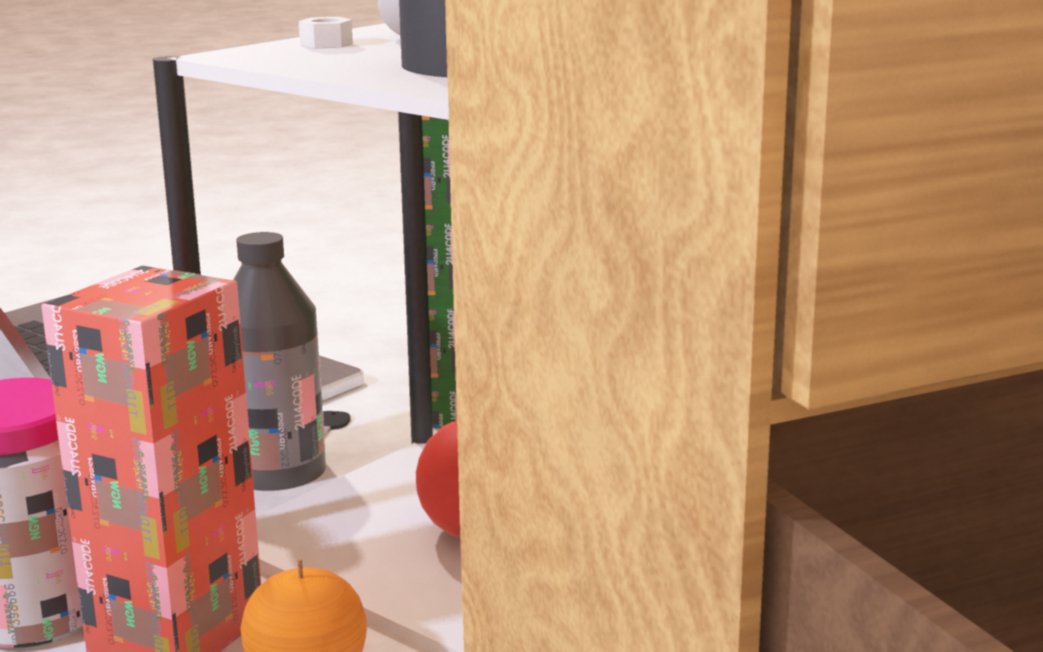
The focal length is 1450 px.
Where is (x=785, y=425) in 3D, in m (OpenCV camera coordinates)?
(0.083, 0.031, 0.457)

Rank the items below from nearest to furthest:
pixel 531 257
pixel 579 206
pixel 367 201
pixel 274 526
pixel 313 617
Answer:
1. pixel 579 206
2. pixel 531 257
3. pixel 313 617
4. pixel 274 526
5. pixel 367 201

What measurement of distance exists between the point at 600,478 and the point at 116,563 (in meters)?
0.368

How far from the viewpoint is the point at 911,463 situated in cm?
48.4

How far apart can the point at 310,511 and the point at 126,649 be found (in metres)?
0.178

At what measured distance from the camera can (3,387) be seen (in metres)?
0.784

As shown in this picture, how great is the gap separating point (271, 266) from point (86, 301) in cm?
22.7

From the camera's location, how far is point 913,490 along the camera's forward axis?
1.602 feet

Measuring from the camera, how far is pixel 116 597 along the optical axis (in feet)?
2.433

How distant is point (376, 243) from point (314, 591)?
80.8 centimetres

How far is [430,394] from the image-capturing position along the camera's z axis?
0.992 metres

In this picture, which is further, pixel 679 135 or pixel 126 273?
pixel 126 273

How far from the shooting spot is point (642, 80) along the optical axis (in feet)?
1.287

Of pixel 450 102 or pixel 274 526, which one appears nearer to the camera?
pixel 450 102

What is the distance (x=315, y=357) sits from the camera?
946 millimetres

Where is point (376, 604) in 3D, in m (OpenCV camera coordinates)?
(-0.080, 0.153, 0.798)

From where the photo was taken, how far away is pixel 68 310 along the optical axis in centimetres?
69.4
